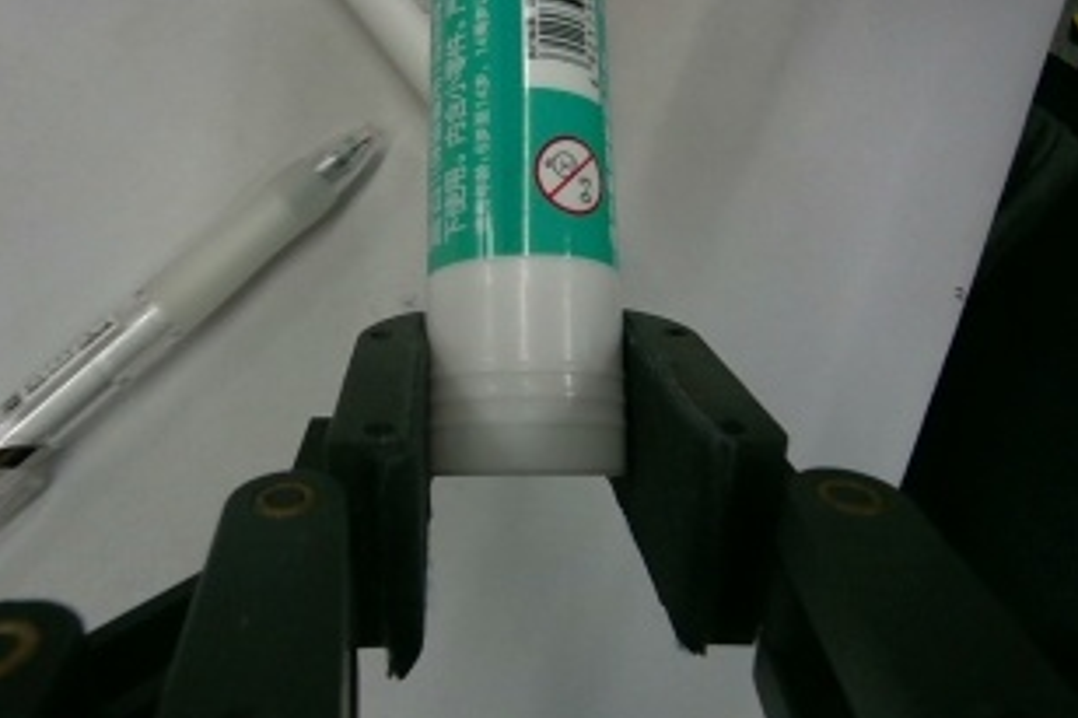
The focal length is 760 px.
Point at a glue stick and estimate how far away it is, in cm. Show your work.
Location: (523, 260)
Opposite edges: (432, 187), (610, 187)
Apparent size = 610 - 432 = 178 px
Real size ~ 2.0 cm
Distance from the camera = focal length * real size / apparent size = 760 * 2.0 / 178 = 8.5 cm
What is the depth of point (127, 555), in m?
0.139
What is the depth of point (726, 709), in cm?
15.3
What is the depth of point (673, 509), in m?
0.076
